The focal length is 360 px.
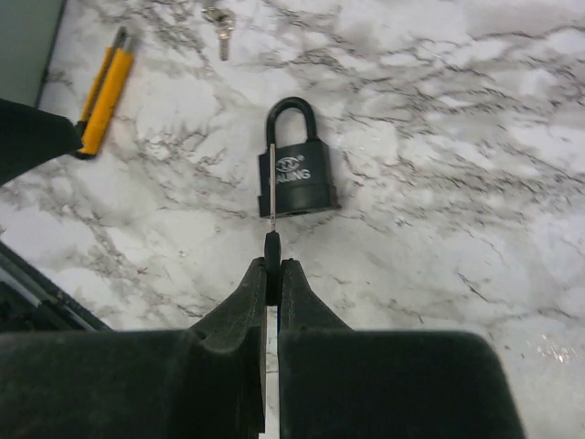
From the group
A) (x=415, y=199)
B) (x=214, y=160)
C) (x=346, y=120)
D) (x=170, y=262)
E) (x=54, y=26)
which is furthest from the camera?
(x=54, y=26)

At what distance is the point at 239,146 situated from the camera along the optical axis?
30.1 cm

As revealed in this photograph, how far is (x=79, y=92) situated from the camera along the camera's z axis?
1.295 ft

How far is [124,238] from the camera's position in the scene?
14.30 inches

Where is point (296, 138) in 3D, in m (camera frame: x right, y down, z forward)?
(0.001, -0.065, 0.278)

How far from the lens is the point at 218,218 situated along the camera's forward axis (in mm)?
312

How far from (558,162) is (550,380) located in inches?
5.00

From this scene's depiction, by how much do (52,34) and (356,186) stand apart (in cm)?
40.2

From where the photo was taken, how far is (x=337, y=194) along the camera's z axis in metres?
0.264

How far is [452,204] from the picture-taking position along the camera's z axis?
0.755 ft

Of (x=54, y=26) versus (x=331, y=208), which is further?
(x=54, y=26)

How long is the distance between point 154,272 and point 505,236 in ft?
0.975

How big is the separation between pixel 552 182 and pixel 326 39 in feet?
0.593

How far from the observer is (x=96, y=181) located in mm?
382

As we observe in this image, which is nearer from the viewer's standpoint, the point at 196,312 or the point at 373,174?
the point at 373,174

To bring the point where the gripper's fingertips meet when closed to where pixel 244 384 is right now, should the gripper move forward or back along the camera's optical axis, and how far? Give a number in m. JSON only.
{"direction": "back", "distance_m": 0.095}

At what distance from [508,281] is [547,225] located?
0.129ft

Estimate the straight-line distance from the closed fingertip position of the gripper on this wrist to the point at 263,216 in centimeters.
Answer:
11.7

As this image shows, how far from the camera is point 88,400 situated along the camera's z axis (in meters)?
0.030

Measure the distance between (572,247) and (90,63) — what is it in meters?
0.465

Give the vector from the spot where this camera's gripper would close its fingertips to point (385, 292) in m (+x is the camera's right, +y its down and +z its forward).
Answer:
(0.068, 0.029, 0.100)

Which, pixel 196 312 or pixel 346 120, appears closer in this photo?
pixel 346 120

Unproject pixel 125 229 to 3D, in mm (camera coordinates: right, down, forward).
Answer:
(-172, 7, 363)

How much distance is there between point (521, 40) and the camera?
21.3 cm

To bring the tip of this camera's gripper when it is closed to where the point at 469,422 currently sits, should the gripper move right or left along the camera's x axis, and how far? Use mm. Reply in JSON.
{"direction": "right", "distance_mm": 20}

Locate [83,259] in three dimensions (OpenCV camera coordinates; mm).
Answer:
(-234, 41, 392)

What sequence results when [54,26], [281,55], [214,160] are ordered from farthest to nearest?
1. [54,26]
2. [214,160]
3. [281,55]
